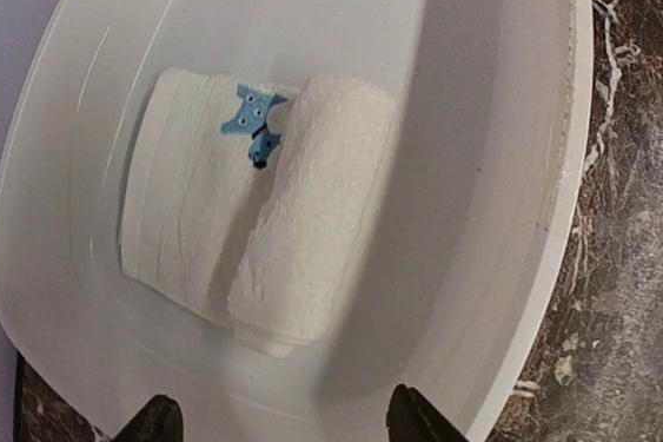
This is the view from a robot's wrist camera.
A person stands in front of the camera, facing it. Which of their hands, left or right, is nearer to the white basin at [569, 151]?

left

Starting from the middle of the photo, should the arm slide left or right to avoid the white basin at [569, 151]?

left

